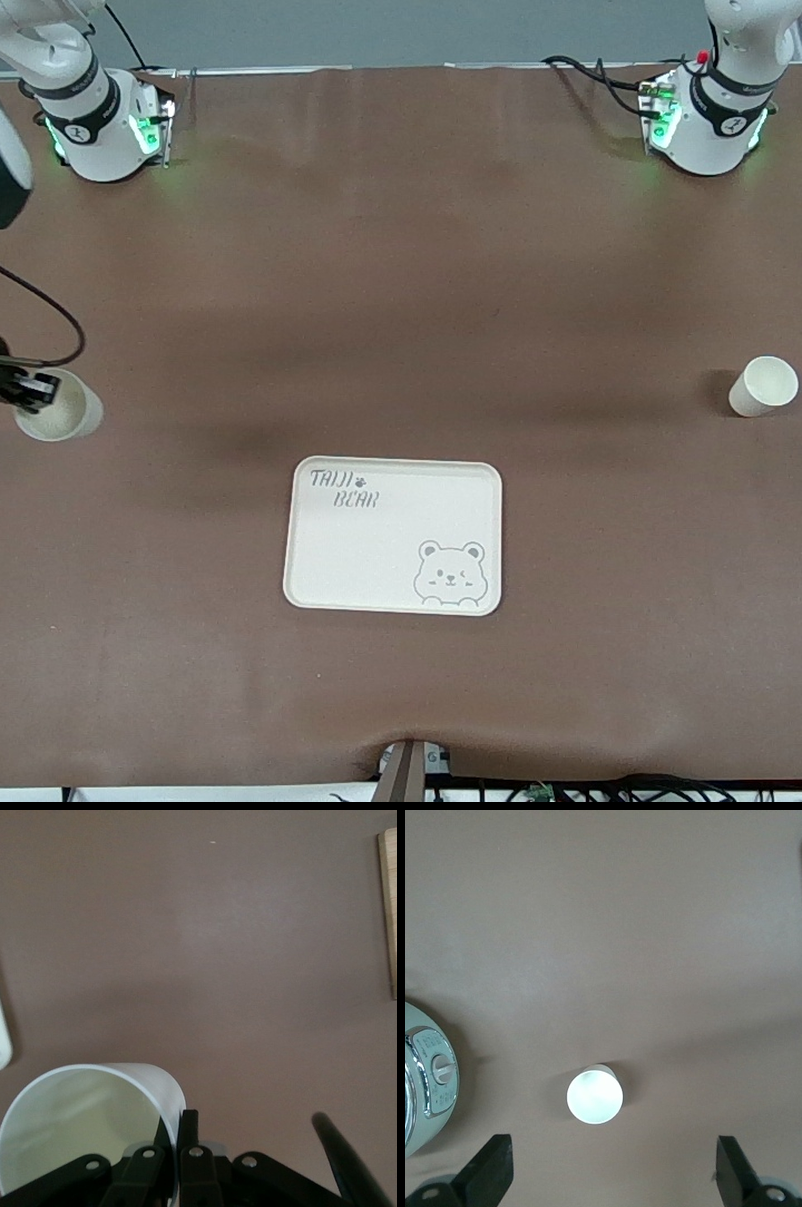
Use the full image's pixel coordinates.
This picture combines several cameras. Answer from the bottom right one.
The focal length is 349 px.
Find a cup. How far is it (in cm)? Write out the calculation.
Location: (595, 1096)
Edges: (574, 1114), (616, 1078)
Size in pixels = √((616 - 574)² + (1114 - 1078)²) = 55 px
True size ≈ 8.0 cm
Distance = focal length × true size / size in pixels = 349 × 8.0 / 55 = 50.8 cm
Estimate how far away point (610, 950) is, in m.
0.54
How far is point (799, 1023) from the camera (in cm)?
57.2
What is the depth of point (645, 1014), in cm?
55.6
